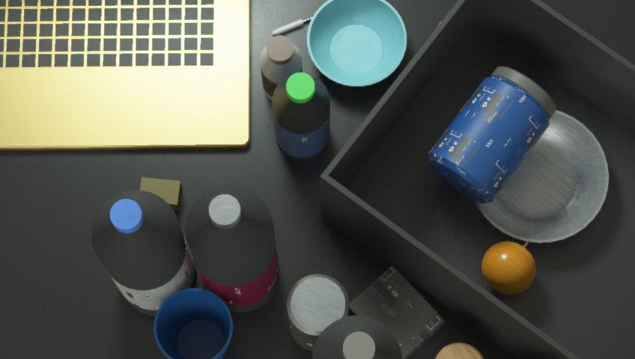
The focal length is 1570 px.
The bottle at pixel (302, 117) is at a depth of 1.7 meters.
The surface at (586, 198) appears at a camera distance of 1.8 meters.
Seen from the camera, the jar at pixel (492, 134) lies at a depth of 1.7 meters.
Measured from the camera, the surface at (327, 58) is 1.8 meters away.
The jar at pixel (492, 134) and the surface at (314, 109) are 0.2 meters apart.
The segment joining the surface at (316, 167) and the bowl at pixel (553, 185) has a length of 0.3 meters.
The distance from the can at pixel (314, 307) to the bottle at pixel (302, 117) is 0.2 meters.
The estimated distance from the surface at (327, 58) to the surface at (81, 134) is 0.3 meters.
